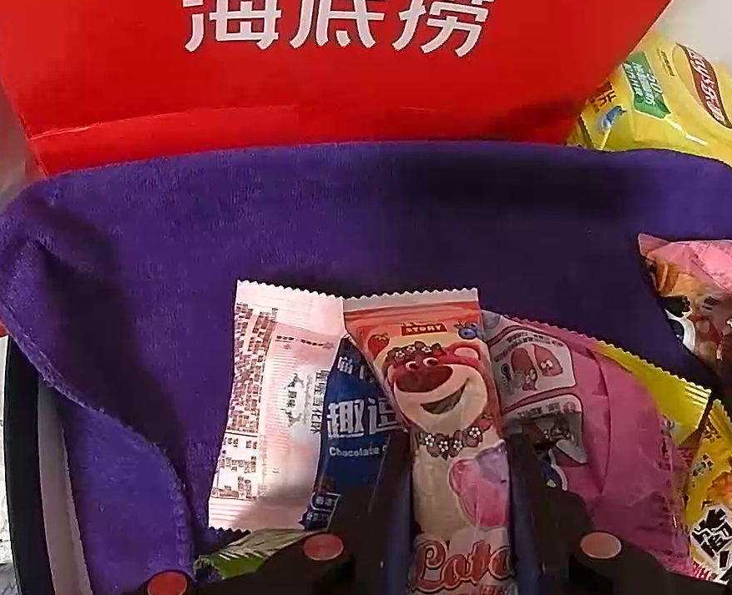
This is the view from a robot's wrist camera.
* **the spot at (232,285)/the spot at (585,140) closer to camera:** spot at (232,285)
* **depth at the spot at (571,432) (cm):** 11.4
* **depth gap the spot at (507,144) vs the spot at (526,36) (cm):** 4.3
